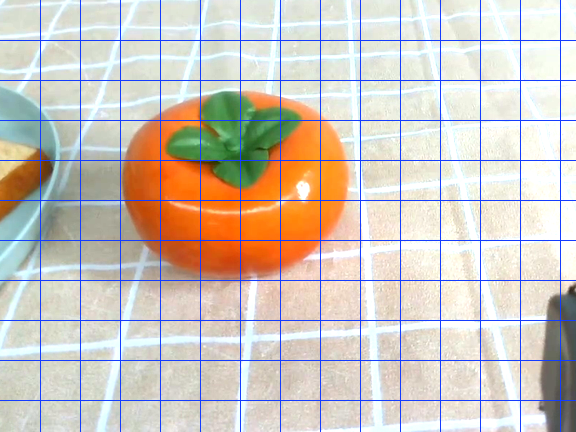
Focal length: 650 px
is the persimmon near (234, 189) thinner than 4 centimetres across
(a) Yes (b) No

(b)

